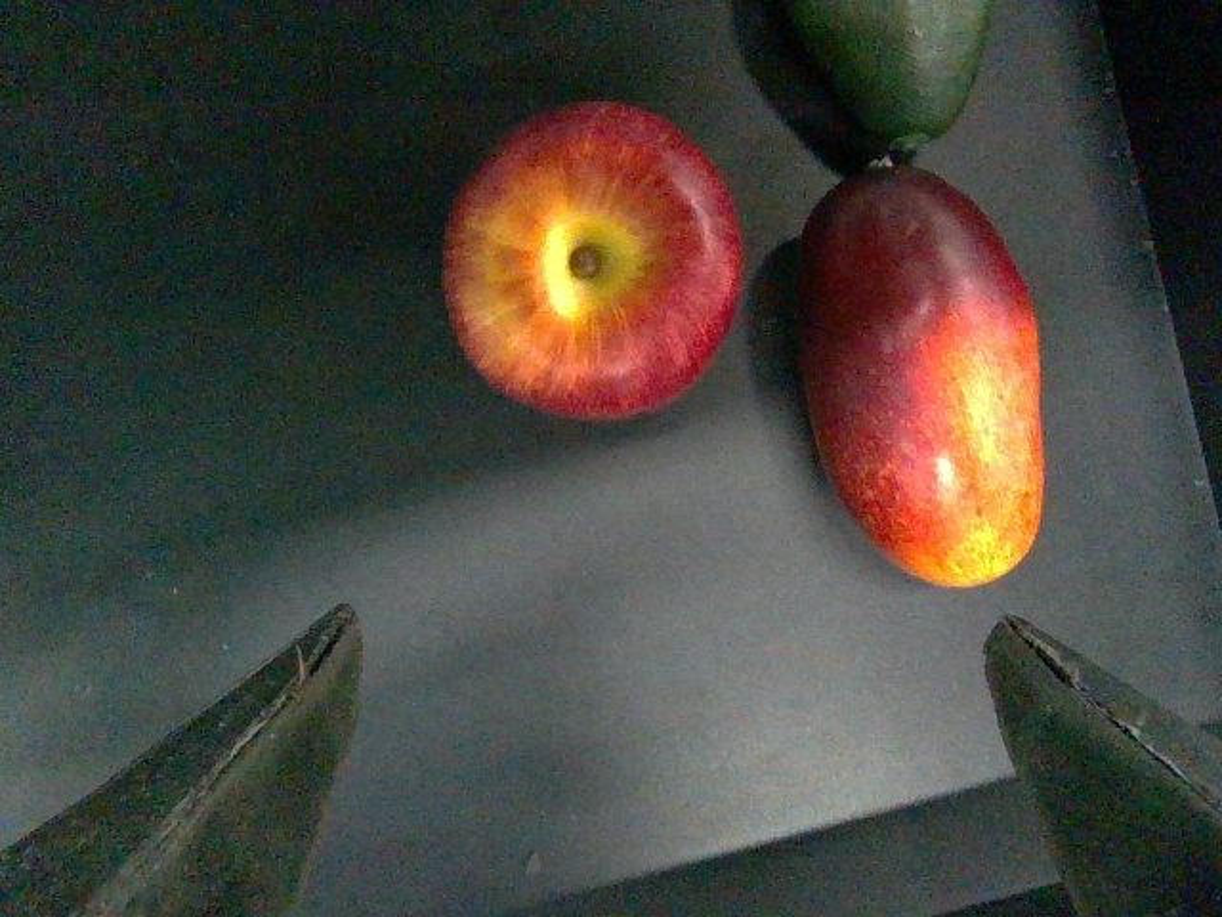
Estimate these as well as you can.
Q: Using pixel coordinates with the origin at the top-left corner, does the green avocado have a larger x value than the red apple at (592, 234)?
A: yes
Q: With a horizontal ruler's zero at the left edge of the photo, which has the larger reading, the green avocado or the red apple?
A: the green avocado
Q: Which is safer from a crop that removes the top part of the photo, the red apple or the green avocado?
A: the red apple
